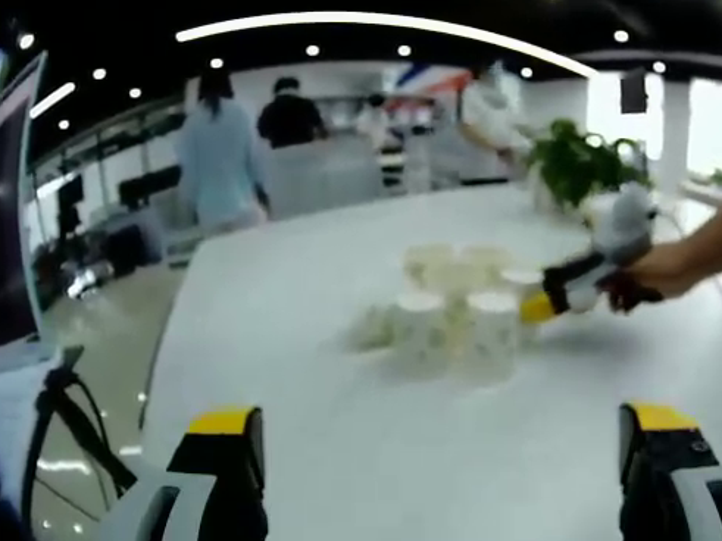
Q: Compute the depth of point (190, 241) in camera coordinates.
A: Looks like 1.93 m.
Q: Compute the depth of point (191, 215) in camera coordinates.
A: Looks like 1.83 m.
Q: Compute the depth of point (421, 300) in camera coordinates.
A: Looks like 0.30 m.
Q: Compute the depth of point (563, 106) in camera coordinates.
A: Looks like 4.50 m.
